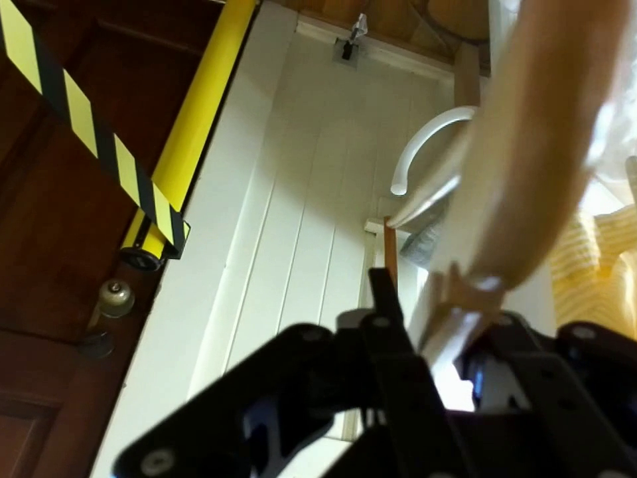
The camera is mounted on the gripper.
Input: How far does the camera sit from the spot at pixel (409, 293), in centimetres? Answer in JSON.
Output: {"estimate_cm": 110}
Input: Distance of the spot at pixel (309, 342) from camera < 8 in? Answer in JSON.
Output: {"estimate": true}
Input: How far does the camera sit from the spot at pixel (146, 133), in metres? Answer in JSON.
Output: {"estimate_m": 1.20}
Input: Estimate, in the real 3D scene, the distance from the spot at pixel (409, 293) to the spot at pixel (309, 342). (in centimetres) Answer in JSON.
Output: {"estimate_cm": 101}
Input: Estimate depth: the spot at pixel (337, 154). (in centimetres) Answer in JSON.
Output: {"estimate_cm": 126}
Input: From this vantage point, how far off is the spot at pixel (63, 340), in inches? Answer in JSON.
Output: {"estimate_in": 36}
